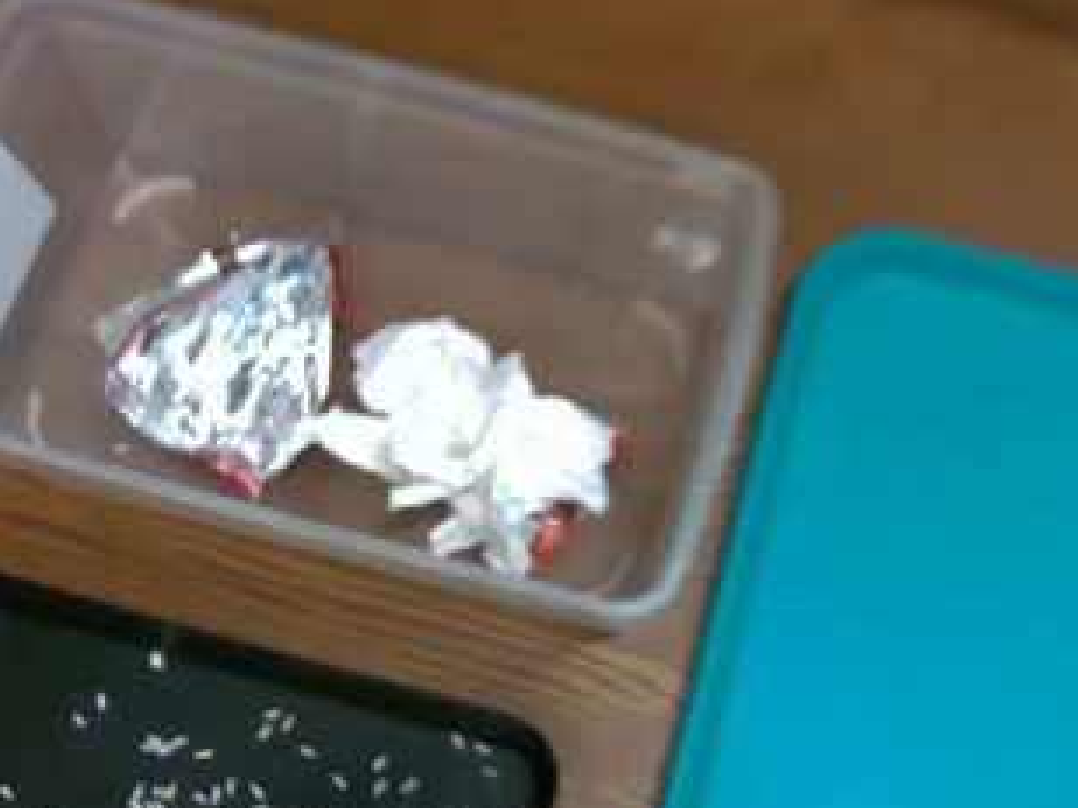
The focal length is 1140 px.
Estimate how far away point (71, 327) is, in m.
0.506
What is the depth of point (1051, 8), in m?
0.579
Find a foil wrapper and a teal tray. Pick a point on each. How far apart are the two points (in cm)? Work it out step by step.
Foil wrapper: at (218, 379), depth ≈ 47.2 cm
Teal tray: at (1058, 701), depth ≈ 49.0 cm
Gap in the image plane ≈ 38.1 cm
Depth gap = 49.0 - 47.2 = 1.8 cm
Straight-line distance = √(gap in the image plane² + depth gap²) = √(38.1² + 1.8²) = 38.1 cm
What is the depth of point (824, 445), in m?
0.514
